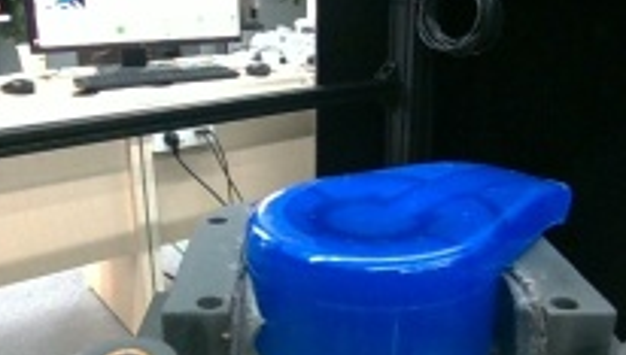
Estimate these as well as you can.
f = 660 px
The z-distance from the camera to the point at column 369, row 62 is 142.4 centimetres.
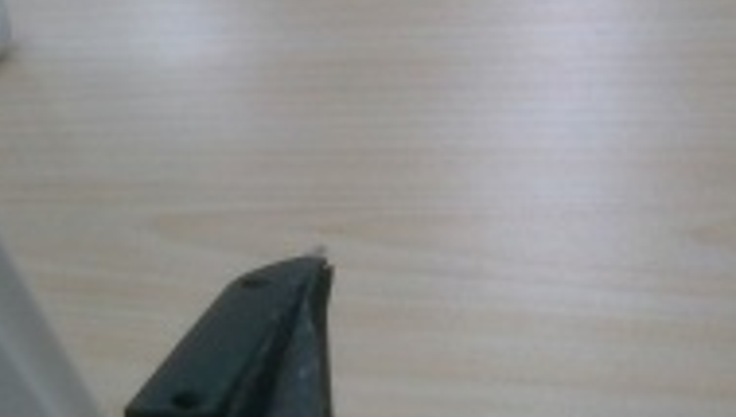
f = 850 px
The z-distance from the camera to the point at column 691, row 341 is 19.9 centimetres.
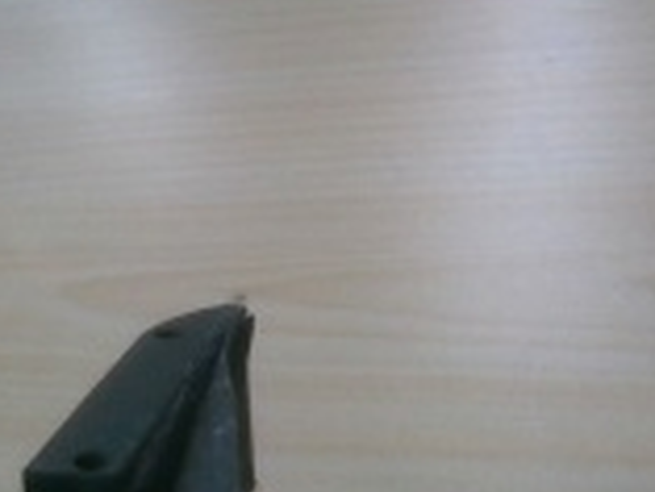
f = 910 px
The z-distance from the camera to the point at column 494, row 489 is 18.9 centimetres.
